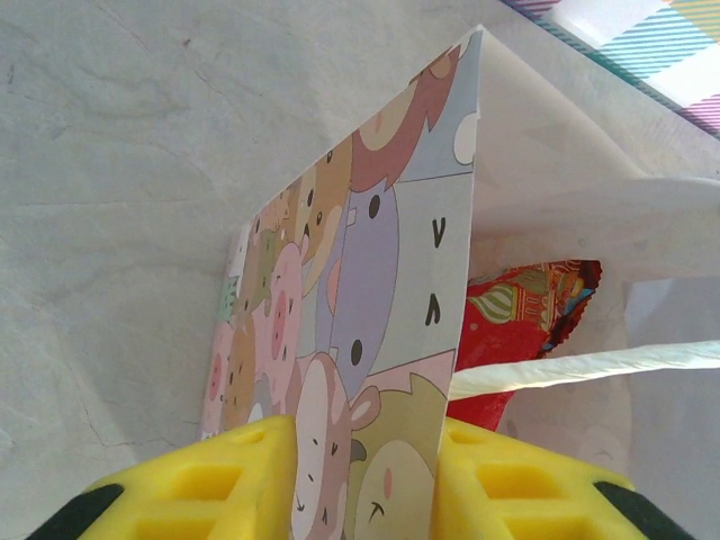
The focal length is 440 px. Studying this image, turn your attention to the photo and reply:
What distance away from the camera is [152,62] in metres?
0.313

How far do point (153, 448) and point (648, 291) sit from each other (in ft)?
0.977

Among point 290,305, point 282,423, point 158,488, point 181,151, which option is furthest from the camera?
point 181,151

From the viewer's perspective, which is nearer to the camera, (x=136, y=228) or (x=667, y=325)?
(x=667, y=325)

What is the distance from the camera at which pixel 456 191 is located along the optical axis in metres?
0.074

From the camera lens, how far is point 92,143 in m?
0.293

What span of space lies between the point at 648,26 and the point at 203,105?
48.9 cm

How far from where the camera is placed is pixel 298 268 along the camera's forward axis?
150mm

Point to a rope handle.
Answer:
(585,365)

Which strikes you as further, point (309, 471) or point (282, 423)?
point (309, 471)

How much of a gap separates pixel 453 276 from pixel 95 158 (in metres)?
0.300

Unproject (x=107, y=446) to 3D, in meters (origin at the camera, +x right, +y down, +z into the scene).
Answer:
(-0.158, 0.112, 0.281)

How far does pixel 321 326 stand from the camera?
122mm

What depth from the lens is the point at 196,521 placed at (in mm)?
57

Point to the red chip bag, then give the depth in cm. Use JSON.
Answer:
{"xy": [513, 320], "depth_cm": 17.8}

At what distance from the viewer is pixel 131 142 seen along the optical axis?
30.3 centimetres

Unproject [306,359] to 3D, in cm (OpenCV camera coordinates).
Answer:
(-1.4, 2.6, 12.9)

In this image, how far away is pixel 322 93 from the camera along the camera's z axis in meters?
0.367

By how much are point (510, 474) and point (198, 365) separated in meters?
0.276

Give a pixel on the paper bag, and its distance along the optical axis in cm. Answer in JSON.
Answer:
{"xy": [371, 281], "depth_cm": 9.7}
